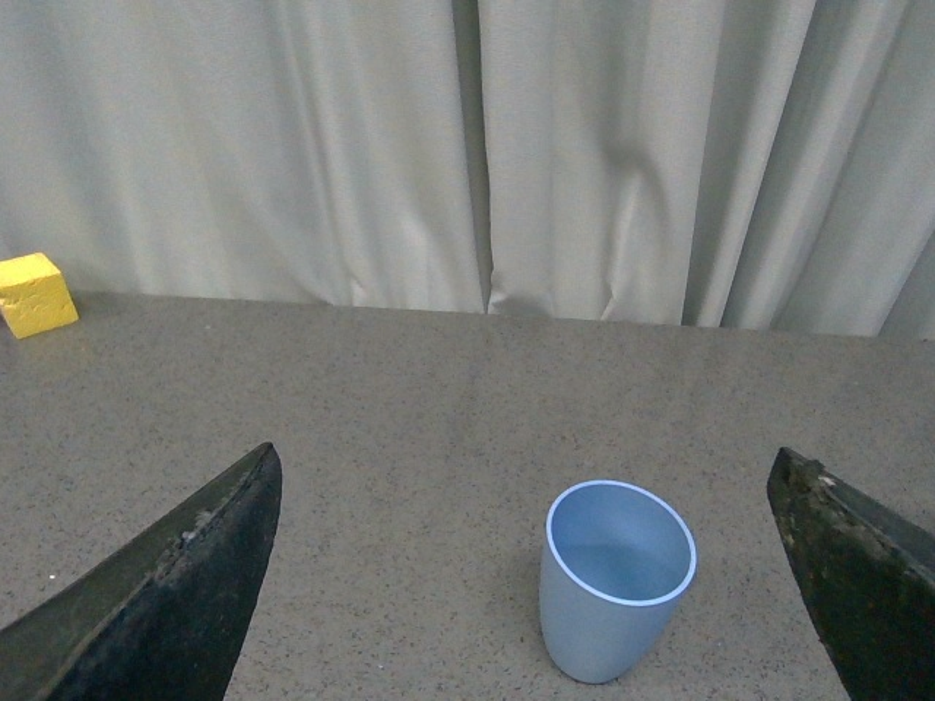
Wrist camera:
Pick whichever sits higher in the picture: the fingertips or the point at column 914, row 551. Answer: the fingertips
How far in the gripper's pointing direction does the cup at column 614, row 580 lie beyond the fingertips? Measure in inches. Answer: 6.5
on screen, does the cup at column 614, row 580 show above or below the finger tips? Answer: below
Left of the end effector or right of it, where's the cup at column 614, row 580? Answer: right
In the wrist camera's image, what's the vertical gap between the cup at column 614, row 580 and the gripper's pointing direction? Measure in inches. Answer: 9.0 down
